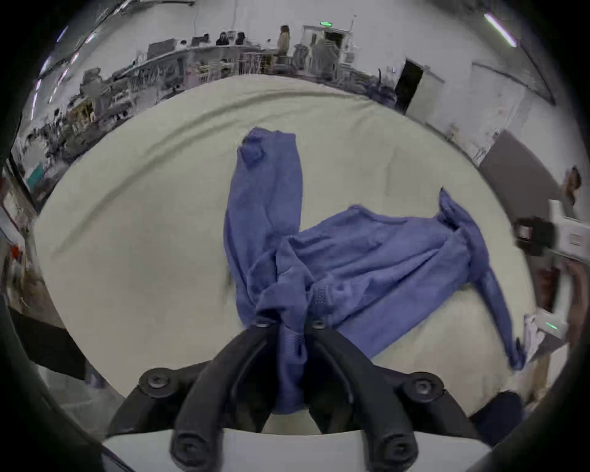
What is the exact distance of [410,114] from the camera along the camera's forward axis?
174.62 inches
